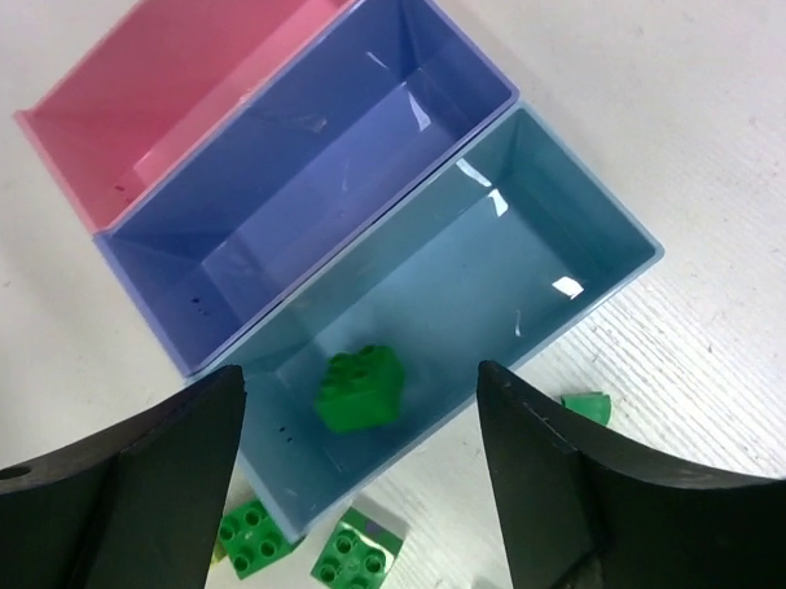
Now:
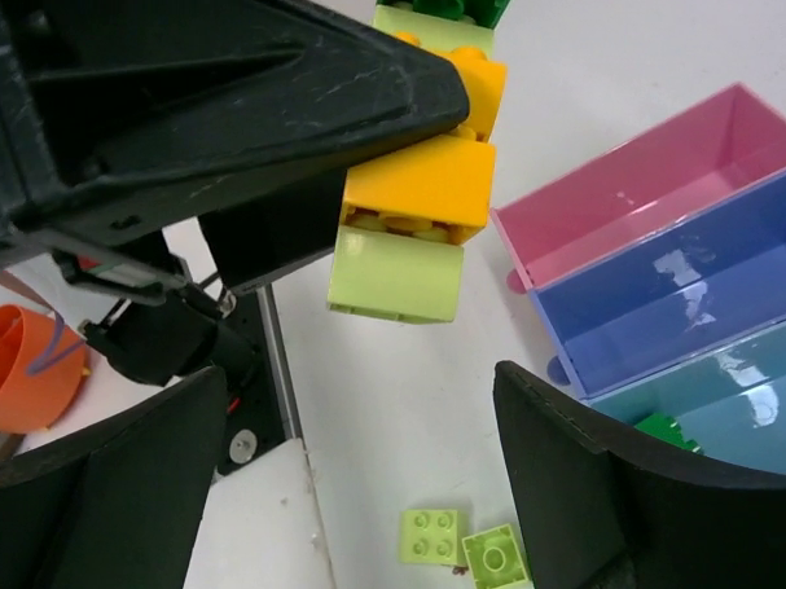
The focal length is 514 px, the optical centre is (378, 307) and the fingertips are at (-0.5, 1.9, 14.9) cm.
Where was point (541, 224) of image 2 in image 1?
[107, 115]
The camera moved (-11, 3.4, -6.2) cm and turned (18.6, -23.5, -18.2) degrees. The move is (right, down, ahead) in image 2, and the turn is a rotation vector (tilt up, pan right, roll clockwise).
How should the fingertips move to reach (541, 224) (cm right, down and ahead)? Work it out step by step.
Match in image 1: (107, 115)
Lens distortion: small
Corrected for the turn = (107, 115) rotated by (-18.6, 23.5, 18.2) degrees = (383, 267)
Shift in x = 383 − 541 = -158 px
Pixels from centre = 383 − 378 = 5 px
Depth = (focal length × move right − pixels from centre × move ahead) / shift = (514 × (-11) − 5 × (-6.2)) / (-158) = (-5654 − (-31)) / (-158) = -5623 / (-158) = 35.6 cm
Right of the camera = (x − centre x) × depth / focal length = (541 − 378) × 35.6 / 514 = 11.3 cm
Down from the camera = (y − centre y) × depth / focal length = (224 − 307) × 35.6 / 514 = -5.7 cm
From the fingertips = (right, down, depth) − fingertips = (11.3, -5.7, 35.6) − (-0.5, 1.9, 14.9) = (11.8, -7.6, 20.7) cm
Between the fingers? no
